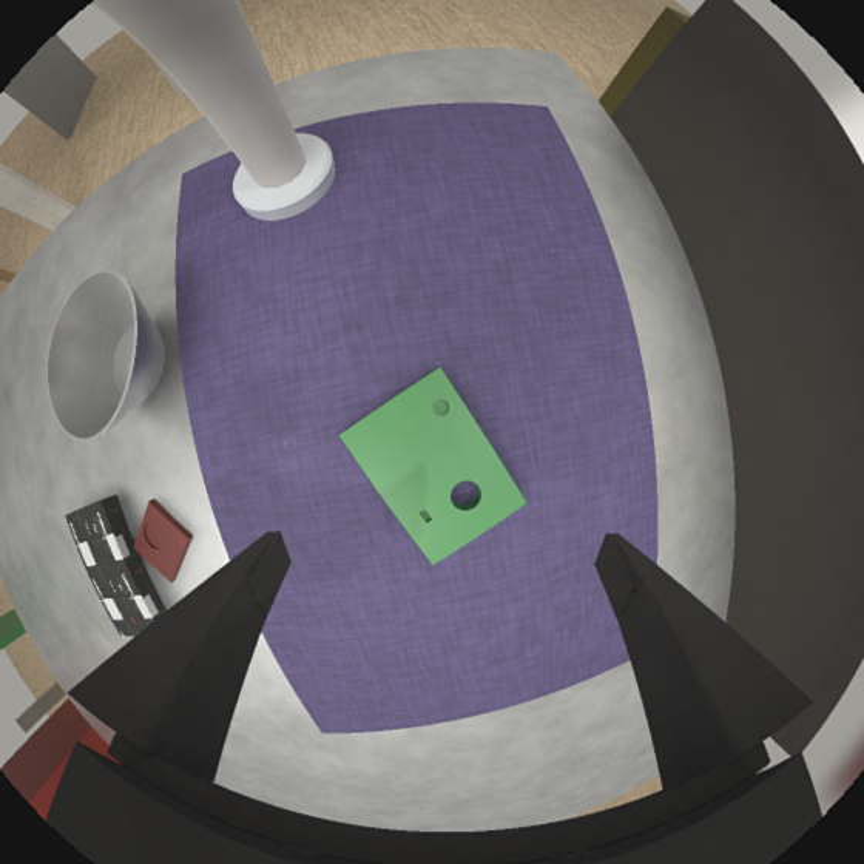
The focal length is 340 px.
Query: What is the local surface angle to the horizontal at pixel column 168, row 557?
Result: 0 deg
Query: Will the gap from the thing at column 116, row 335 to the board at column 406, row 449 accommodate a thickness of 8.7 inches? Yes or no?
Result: no
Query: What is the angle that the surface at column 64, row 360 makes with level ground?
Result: 68 deg
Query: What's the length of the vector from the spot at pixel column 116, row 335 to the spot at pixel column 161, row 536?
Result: 7.6 inches
